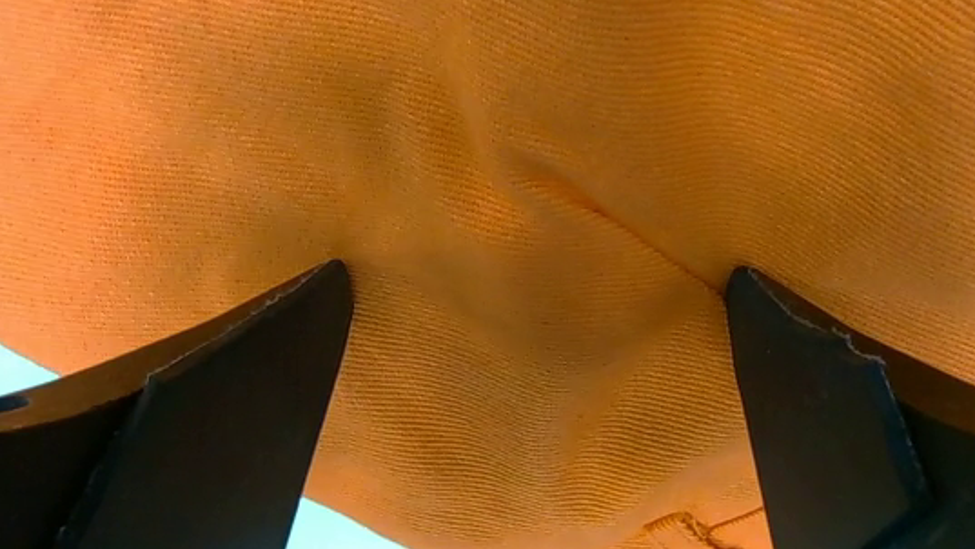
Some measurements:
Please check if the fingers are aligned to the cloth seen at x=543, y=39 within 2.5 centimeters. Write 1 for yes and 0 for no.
0
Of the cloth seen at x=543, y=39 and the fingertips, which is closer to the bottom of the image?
the fingertips
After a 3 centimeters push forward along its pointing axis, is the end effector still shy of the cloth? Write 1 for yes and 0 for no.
0
